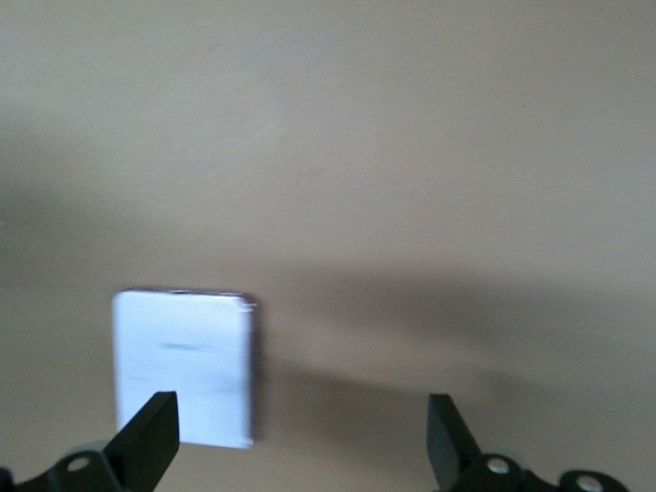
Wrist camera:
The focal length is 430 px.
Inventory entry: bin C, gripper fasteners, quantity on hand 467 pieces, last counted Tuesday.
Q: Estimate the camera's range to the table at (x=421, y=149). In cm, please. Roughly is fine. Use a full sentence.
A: The table at (x=421, y=149) sits 22 centimeters from the camera.
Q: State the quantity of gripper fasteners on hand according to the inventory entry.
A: The inventory entry lists 467 pieces on hand.
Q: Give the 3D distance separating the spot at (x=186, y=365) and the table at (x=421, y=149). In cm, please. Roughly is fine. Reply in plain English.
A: Straight-line distance, the spot at (x=186, y=365) to the table at (x=421, y=149): 17 centimeters.
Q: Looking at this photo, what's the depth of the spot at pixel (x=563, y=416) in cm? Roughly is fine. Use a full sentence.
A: Seen from the camera, the spot at pixel (x=563, y=416) lies at a depth of 23 centimeters.
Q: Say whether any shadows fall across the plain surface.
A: Yes, there are shadows.
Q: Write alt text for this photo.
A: A pale, flat object with rounded corners rests on a plain beige surface near two black gripper fingers.
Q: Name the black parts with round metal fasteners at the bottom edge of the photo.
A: gripper fingers
